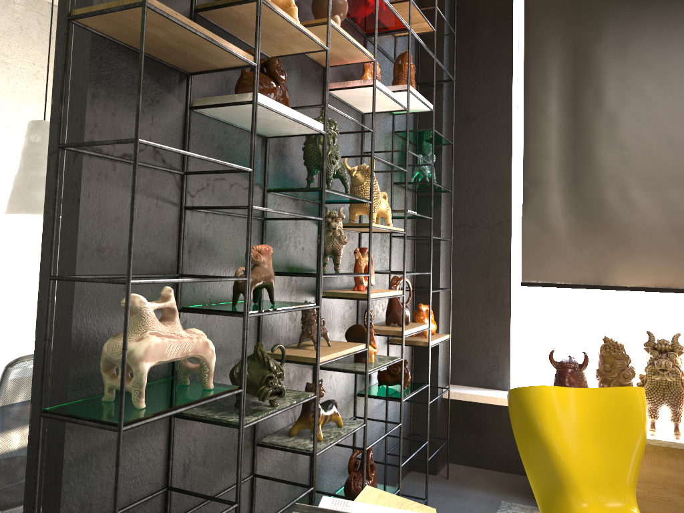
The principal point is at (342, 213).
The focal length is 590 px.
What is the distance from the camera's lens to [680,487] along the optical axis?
317cm

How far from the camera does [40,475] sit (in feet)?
5.06

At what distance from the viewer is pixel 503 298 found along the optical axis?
423cm

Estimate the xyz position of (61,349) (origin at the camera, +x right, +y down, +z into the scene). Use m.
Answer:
(-0.74, 0.36, 1.57)

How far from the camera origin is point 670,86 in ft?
12.8

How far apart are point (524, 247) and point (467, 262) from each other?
0.42 metres

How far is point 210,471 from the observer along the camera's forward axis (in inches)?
81.9

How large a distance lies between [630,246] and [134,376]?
341 centimetres

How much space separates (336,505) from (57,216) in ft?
4.15

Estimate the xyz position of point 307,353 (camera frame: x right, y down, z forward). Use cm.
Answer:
(-14, 56, 237)

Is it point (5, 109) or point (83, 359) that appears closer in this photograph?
point (5, 109)

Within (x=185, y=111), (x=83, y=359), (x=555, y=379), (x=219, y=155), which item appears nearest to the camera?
(x=83, y=359)

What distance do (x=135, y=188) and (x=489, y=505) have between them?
3152 millimetres

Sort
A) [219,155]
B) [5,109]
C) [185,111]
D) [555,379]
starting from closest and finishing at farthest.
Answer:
[5,109] → [185,111] → [219,155] → [555,379]

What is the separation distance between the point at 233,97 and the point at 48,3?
582 mm

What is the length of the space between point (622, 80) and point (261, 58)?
2.76 m

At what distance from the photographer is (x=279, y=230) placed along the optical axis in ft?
8.25

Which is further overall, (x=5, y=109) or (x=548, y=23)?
(x=548, y=23)

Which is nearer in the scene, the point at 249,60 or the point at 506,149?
the point at 249,60

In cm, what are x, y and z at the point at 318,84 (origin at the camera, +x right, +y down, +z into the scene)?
(-11, -63, 286)

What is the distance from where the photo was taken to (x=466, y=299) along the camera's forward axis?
171 inches

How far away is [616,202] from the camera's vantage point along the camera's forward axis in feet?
12.9

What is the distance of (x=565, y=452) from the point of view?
8.79 ft
